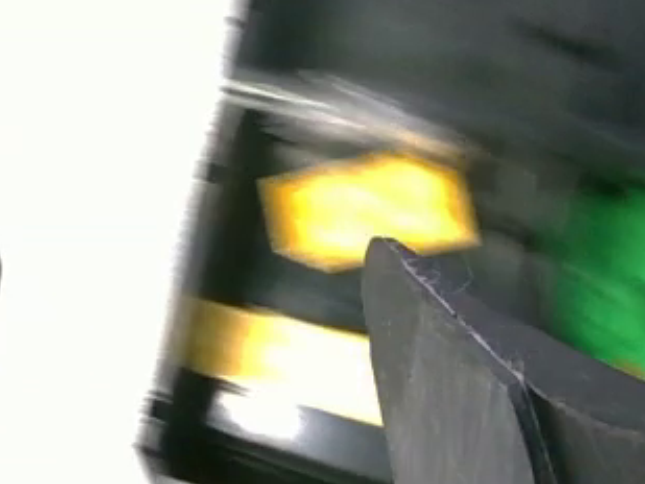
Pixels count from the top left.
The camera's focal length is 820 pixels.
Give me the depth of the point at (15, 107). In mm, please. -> ~385 mm
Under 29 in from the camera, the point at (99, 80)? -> yes
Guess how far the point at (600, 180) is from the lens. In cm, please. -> ~29.2 cm
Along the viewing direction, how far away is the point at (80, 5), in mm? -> ~379 mm
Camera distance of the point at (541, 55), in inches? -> ~10.4 in
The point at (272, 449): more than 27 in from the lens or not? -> no
